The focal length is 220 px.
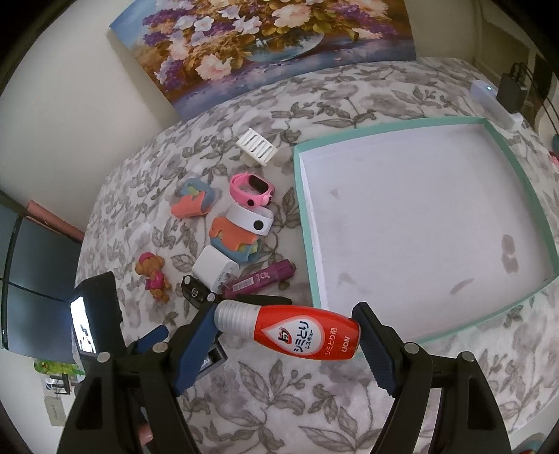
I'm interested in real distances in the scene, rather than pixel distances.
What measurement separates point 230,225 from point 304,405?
213mm

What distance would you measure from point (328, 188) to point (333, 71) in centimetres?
31.2

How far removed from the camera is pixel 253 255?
24.7 centimetres

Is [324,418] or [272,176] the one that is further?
[272,176]

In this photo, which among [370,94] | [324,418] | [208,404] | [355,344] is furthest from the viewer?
[370,94]

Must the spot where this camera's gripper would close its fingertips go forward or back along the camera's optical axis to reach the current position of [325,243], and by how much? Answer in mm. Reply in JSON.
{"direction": "forward", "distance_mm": 89}

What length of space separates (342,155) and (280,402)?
29.0 cm

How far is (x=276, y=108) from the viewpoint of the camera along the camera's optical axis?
0.33 meters

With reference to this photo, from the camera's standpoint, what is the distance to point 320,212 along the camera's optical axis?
23.1 centimetres

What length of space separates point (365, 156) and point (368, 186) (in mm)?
45

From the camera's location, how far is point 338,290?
0.20 metres

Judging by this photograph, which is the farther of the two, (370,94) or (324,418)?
(370,94)

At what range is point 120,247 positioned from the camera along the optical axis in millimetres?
377

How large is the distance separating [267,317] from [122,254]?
428mm

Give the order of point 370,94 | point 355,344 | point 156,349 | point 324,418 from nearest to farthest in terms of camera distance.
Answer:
point 156,349
point 355,344
point 324,418
point 370,94

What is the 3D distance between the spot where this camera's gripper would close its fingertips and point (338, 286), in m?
0.09

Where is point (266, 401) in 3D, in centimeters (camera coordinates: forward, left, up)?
(18.2, 1.8, -16.4)

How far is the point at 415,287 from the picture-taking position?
171mm

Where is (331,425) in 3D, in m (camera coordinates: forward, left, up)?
(0.152, -0.047, -0.176)

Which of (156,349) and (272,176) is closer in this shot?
(156,349)

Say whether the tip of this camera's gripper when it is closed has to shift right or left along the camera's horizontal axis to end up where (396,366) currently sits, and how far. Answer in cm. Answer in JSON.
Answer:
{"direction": "right", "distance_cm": 4.0}

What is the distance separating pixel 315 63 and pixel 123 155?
708 millimetres

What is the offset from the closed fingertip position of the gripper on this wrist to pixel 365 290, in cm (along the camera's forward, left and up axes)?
(6.0, -7.6, -0.5)

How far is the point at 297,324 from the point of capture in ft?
0.30

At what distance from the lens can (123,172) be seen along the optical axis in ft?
1.73

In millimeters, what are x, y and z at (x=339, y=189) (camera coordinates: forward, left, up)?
(232, -63, 64)

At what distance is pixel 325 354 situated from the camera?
0.297 ft
